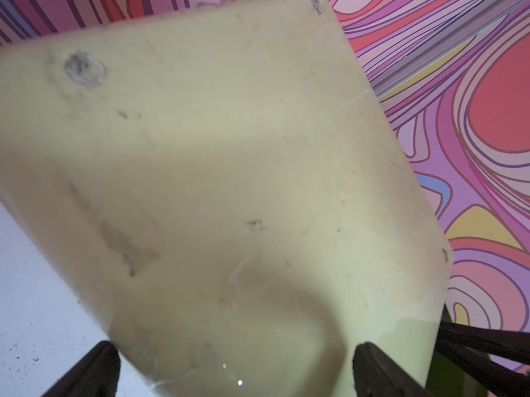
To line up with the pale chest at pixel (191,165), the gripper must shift left.
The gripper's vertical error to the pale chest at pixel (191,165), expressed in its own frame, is 6.3 cm up.
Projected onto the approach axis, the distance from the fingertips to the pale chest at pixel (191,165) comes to 1.7 cm.
